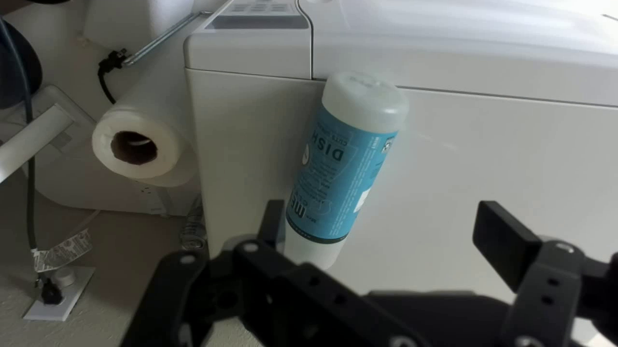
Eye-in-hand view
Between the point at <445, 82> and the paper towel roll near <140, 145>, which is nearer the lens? The point at <445, 82>, by the look of it.
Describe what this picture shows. A black gripper is near a white bottle with a blue label, in front of a large white appliance, with a paper towel roll and cords off to the left.
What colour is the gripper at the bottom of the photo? Black
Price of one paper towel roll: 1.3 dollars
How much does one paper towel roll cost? 1.3 dollars
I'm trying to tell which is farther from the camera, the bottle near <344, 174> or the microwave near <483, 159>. That would be the microwave.
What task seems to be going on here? The gripper seems to be reaching for or handling the dish soap bottle.
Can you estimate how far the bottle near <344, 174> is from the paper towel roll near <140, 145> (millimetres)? Approximately 228mm.
